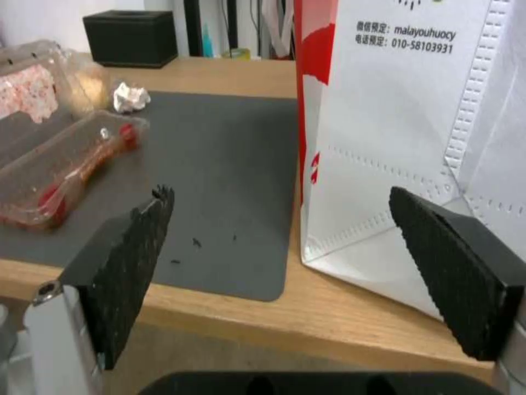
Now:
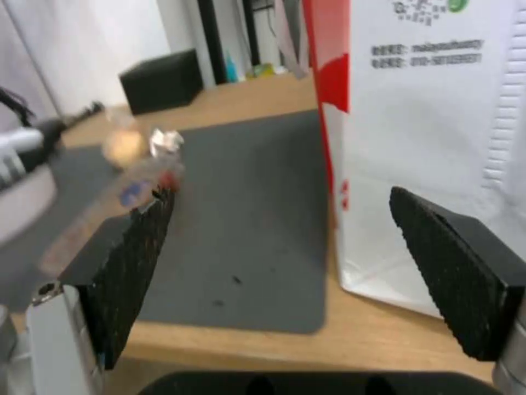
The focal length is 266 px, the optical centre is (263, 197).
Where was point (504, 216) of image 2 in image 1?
[455, 204]
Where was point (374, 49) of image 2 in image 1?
[359, 23]
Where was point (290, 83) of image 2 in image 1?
[266, 69]
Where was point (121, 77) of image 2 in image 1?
[86, 20]
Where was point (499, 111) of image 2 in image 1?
[462, 103]
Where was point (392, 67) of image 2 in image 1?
[374, 45]
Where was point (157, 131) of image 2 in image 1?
[122, 85]
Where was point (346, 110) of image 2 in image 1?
[326, 82]
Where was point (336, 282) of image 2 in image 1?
[297, 256]
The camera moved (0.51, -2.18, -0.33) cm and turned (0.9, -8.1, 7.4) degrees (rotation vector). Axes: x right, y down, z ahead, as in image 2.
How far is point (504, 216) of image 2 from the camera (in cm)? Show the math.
In image 1: (455, 204)
Lens distortion: small
With the camera's turn undone = (455, 204) rotated by (-0.9, 8.1, -7.4) degrees = (518, 179)
Parallax in y = 179 − 216 = -37 px
Pixels from centre = 179 − 197 = -18 px
Depth = (focal length × move down − pixels from centre × move ahead) ÷ parallax = (266 × (-2.18) − (-18) × (-0.33)) ÷ (-37) = (-579.88 − 5.94) ÷ (-37) = -585.82 ÷ (-37) = 15.8 cm
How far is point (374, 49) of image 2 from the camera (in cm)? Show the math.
In image 1: (359, 23)
Lens distortion: small, but non-square pixels can throw off triangulation
Estimated depth ≈ 17.4 cm
